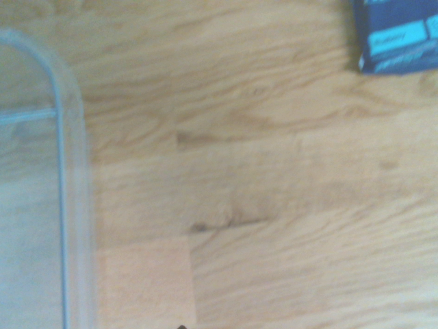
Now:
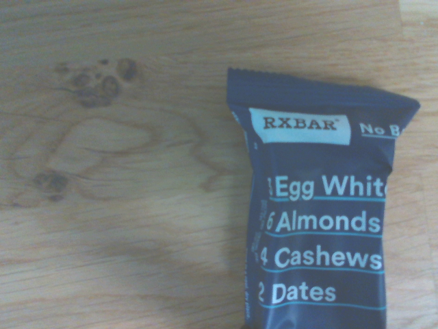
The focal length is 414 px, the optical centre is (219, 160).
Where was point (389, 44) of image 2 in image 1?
out of view
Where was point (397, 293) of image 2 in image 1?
out of view
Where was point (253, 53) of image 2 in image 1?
out of view
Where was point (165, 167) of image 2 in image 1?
out of view
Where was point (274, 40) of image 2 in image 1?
out of view
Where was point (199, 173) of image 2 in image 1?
out of view
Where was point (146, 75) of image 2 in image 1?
out of view
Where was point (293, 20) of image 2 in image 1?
out of view
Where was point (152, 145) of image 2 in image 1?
out of view
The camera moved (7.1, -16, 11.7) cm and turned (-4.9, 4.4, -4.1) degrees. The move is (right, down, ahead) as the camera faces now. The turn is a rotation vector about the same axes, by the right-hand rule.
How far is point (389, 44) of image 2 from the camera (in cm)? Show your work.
Same point in image 1: out of view, so can't triangulate
Estimated depth ≈ 15.7 cm
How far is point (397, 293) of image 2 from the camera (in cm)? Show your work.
Same point in image 1: out of view, so can't triangulate
Estimated depth ≈ 15.2 cm
